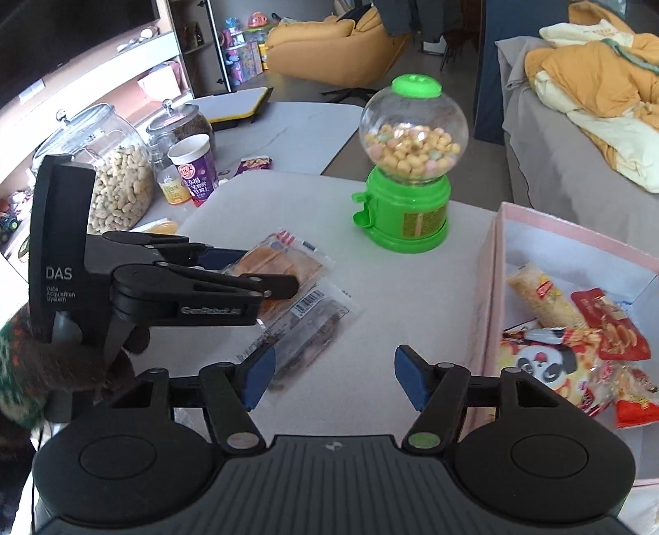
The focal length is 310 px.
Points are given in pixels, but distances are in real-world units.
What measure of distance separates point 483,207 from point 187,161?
3.350 feet

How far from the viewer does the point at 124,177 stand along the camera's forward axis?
49.4cm

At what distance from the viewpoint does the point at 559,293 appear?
0.617ft

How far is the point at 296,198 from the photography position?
0.336 meters

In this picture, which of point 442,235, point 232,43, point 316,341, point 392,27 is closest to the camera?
point 316,341

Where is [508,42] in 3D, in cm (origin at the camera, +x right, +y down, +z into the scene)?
(76.2, -103.5, 87.3)

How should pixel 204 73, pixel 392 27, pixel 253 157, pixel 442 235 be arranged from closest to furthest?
pixel 442 235
pixel 253 157
pixel 392 27
pixel 204 73

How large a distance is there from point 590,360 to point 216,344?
0.282 meters

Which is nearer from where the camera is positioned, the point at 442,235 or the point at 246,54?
the point at 442,235

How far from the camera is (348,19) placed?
1.072 metres

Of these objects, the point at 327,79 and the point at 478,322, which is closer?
the point at 478,322

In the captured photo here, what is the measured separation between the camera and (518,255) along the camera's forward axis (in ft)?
0.769

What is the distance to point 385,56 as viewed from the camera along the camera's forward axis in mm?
1191

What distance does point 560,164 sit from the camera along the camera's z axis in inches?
21.28

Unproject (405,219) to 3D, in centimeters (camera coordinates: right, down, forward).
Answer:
(6.1, -5.1, 25.6)

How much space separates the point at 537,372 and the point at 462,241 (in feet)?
0.513

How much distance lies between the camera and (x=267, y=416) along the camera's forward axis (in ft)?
0.646

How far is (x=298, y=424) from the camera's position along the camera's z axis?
19.3 cm

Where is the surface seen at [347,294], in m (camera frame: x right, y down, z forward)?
(0.010, 0.012, 0.254)

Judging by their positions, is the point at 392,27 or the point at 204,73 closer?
the point at 392,27

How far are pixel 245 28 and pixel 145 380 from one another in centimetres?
341.5

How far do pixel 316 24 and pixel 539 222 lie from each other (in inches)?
59.35

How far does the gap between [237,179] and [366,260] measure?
21.6 cm
